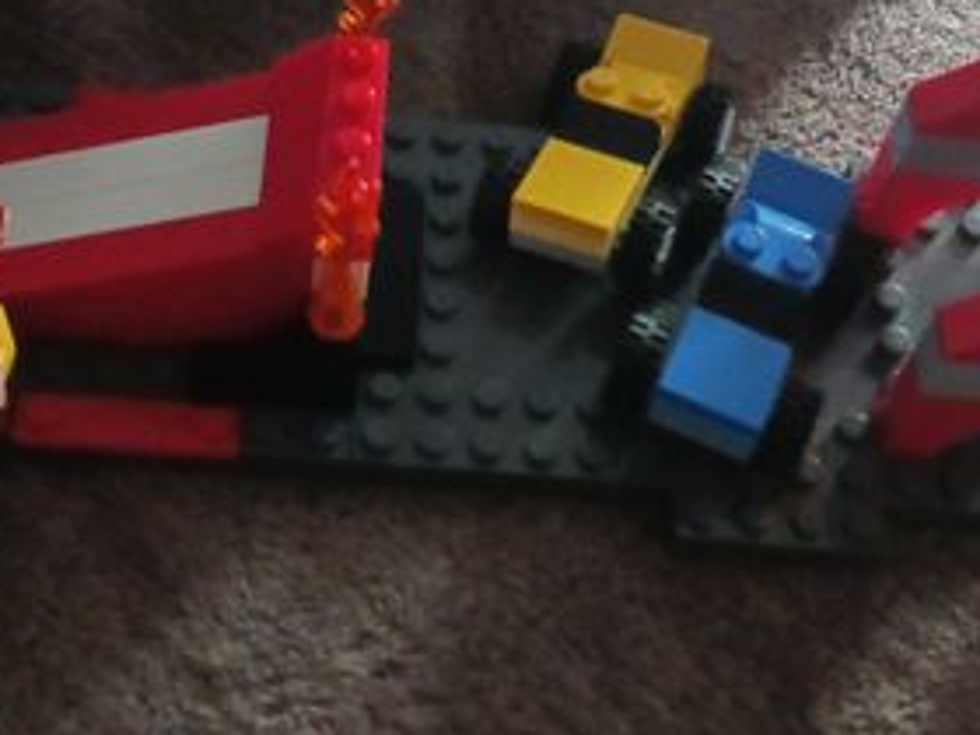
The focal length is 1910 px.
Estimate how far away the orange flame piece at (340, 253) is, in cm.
25.7
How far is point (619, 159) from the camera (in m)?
0.30
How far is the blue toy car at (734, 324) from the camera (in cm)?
29.2
